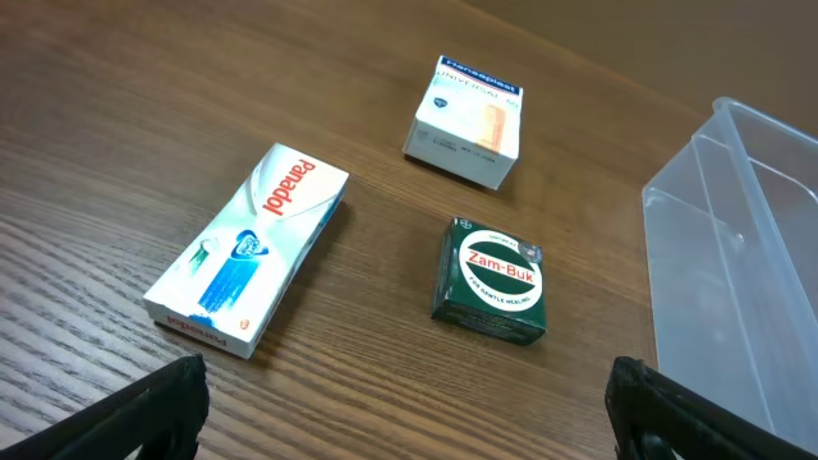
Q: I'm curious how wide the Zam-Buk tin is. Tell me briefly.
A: Around 0.063m, I'd say.
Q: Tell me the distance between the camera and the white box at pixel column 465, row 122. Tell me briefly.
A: It's roughly 0.300m from the lens.
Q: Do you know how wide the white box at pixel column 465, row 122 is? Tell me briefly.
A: roughly 0.078m
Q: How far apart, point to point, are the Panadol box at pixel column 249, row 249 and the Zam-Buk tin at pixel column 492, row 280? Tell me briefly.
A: Best guess: 0.132m.
